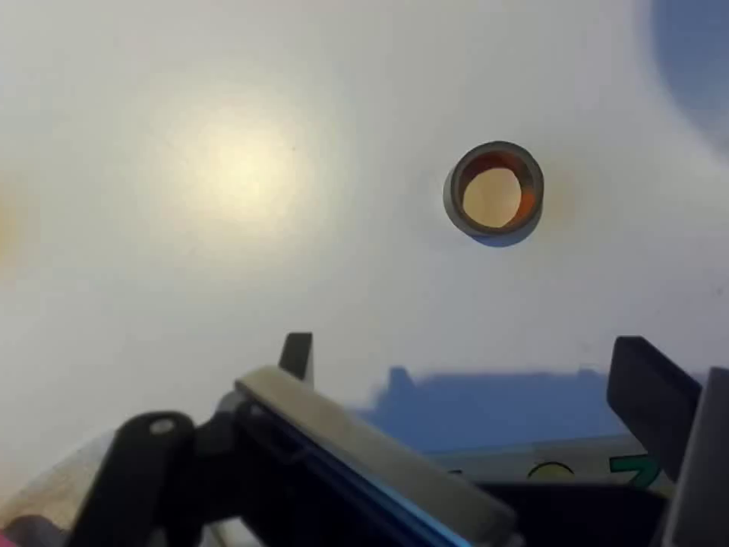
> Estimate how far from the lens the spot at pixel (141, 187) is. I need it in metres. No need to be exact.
about 0.30m
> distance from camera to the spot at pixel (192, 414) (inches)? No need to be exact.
about 12in
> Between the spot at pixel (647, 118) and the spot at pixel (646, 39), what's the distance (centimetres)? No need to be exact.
about 4cm
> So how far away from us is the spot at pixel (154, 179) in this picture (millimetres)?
about 301mm
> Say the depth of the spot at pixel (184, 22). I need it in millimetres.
about 299mm
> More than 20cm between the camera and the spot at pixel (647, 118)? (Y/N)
Y
